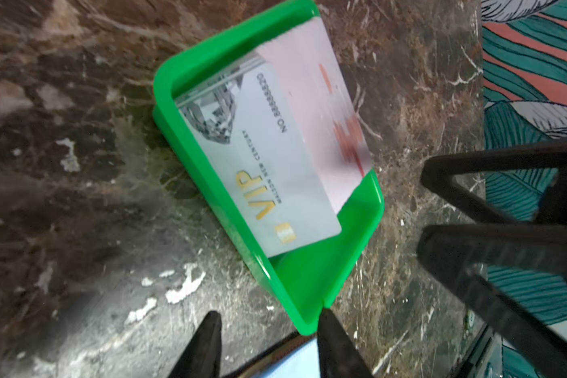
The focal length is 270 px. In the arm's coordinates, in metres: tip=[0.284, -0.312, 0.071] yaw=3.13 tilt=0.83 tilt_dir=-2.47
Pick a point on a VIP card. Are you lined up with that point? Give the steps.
VIP card: at (265, 161)
Going straight down, the gripper lands at: (190, 279)
Offset right in the picture: about 0.019 m
Offset up in the picture: about 0.055 m
Picture right, in the arm's axes = (cos(yaw), sin(yaw)) = (cos(3.13), sin(3.13)) = (-1.000, 0.012)
Picture up, in the arm's axes = (-sin(yaw), cos(yaw)) = (-0.012, -1.000)
Move = offset right * picture right + offset up * picture up = 0.019 * (-1.000, 0.012) + 0.055 * (-0.012, -1.000) = (-0.020, -0.055) m
New position = tip + move = (0.284, -0.312) + (-0.020, -0.055) = (0.264, -0.367) m
Distance to move = sqrt((-0.020)^2 + (-0.055)^2) = 0.059 m
Lined up (within 0.02 m)? 0.059 >= 0.02, so no
